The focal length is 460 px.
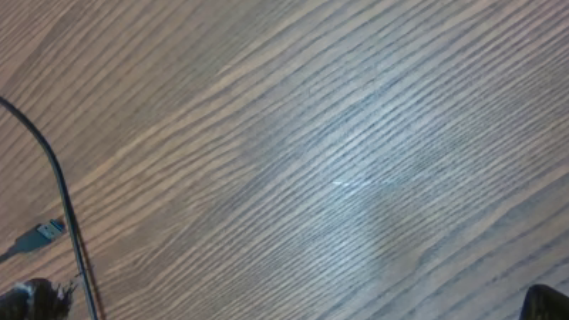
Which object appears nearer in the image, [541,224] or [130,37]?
[541,224]

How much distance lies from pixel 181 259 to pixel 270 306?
0.069 m

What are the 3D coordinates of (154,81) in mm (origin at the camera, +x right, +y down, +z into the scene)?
(-92, -56, 329)

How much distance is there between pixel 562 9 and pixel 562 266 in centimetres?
14.0

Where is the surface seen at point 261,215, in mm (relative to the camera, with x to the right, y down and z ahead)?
(-15, 35, 299)

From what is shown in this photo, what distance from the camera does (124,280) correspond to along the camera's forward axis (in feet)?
1.086

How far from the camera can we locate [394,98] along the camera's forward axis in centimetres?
27.4

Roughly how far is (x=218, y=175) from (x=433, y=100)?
14.5 cm

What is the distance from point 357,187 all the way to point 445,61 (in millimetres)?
90

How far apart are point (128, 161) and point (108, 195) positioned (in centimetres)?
2.9

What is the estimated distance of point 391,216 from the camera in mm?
272

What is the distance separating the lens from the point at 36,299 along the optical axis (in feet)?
0.293

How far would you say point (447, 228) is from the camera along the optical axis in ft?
0.859

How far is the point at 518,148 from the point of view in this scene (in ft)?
0.823

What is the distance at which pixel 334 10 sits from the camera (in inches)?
11.31

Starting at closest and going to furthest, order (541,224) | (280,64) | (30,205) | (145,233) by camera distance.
(541,224), (280,64), (145,233), (30,205)

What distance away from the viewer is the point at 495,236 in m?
0.254

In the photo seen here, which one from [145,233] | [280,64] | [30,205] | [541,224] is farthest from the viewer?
[30,205]

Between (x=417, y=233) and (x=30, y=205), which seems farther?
(x=30, y=205)

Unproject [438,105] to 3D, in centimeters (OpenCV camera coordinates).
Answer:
(9.0, -3.2, 26.5)

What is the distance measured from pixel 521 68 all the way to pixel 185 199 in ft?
0.735

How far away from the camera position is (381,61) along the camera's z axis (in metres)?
0.277

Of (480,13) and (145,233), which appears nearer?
(480,13)
